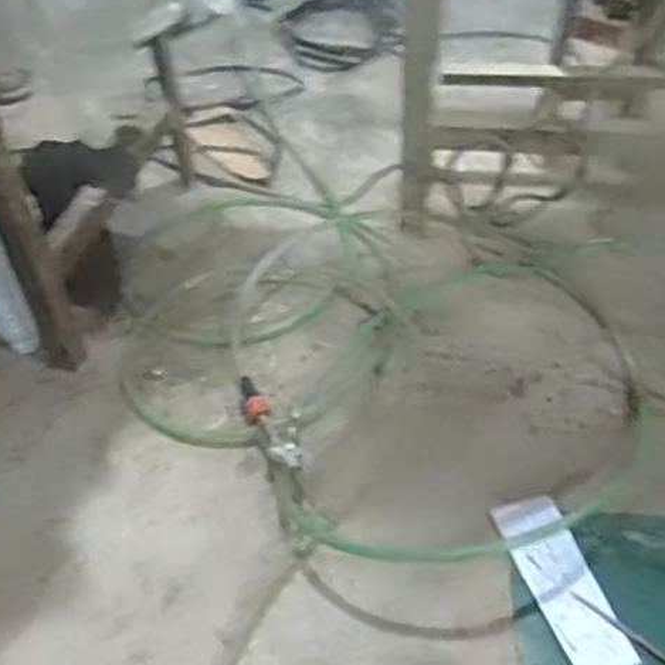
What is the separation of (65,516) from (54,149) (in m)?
0.567

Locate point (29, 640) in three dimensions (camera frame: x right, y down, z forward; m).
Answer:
(-0.331, 0.336, 0.874)

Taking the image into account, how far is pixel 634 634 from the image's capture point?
0.857 m

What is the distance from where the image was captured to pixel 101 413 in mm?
1107

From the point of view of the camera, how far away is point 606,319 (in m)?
1.205

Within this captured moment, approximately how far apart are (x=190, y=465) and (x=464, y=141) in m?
0.630

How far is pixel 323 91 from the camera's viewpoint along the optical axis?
1761 mm

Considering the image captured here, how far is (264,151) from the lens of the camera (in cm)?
159.6

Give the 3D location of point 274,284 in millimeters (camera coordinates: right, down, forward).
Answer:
(-90, -74, 1277)

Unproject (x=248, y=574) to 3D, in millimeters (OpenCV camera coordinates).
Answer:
(-93, 270, 906)

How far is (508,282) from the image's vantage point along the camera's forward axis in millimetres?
1286

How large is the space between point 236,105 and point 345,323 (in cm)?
74.8

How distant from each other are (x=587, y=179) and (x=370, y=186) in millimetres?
365

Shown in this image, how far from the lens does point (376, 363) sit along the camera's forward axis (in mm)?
1148

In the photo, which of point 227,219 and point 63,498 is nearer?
point 63,498

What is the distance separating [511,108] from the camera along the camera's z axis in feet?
4.961

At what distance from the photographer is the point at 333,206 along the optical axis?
1.475 metres

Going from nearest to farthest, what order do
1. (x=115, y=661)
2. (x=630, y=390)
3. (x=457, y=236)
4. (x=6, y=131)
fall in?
(x=115, y=661), (x=6, y=131), (x=630, y=390), (x=457, y=236)

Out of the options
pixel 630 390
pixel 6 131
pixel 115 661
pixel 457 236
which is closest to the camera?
pixel 115 661

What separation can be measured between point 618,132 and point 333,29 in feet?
2.769

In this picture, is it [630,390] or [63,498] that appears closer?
[63,498]

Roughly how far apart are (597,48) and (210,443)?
4.154ft

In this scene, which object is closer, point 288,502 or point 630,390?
point 288,502
